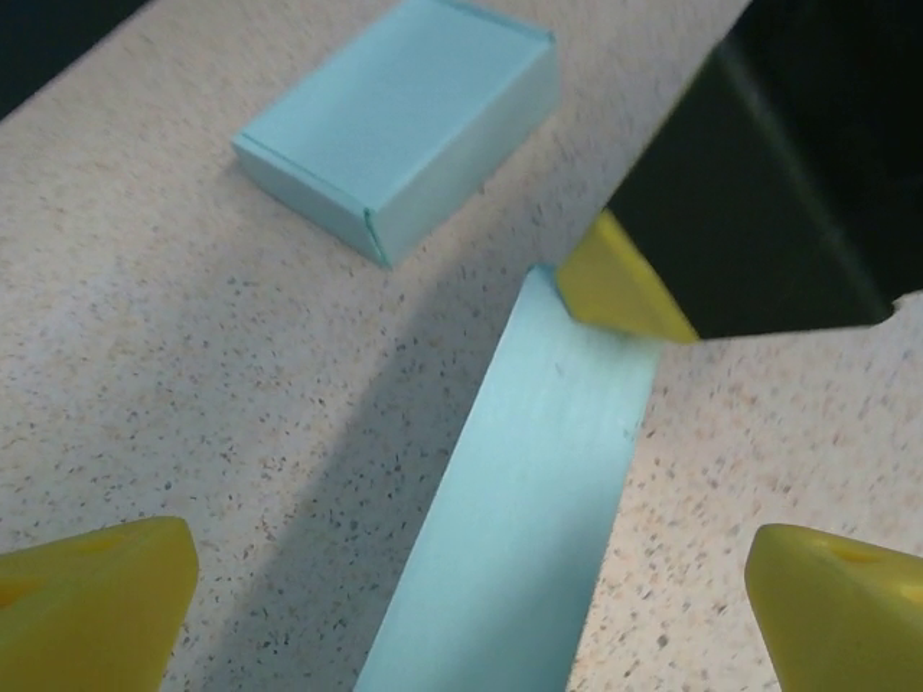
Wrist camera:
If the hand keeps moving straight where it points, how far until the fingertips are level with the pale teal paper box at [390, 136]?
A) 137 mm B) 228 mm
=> B
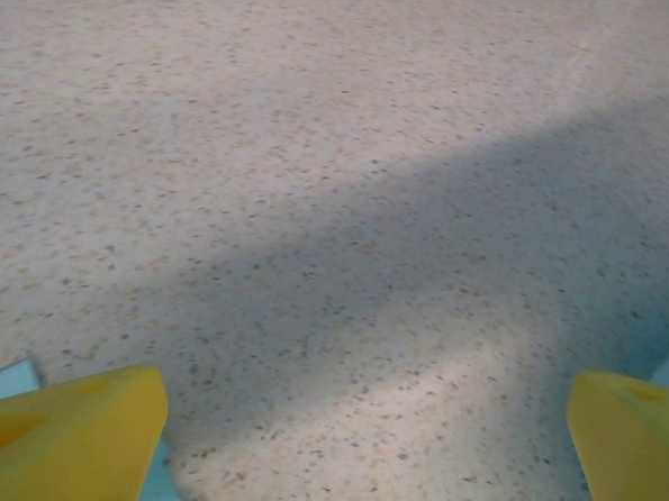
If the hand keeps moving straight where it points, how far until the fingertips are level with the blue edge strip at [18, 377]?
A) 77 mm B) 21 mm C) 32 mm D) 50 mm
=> A
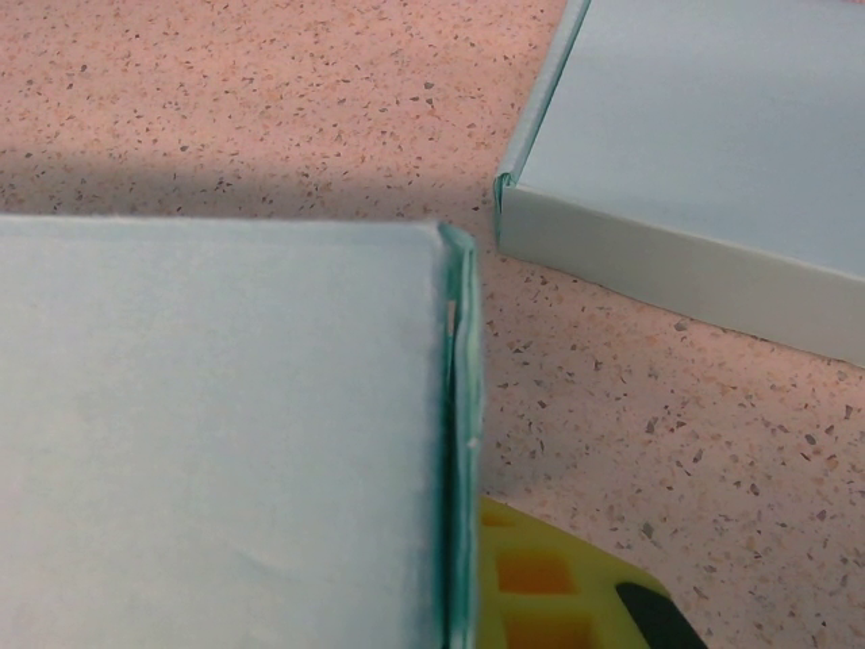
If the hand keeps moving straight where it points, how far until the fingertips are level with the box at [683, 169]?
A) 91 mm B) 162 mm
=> A
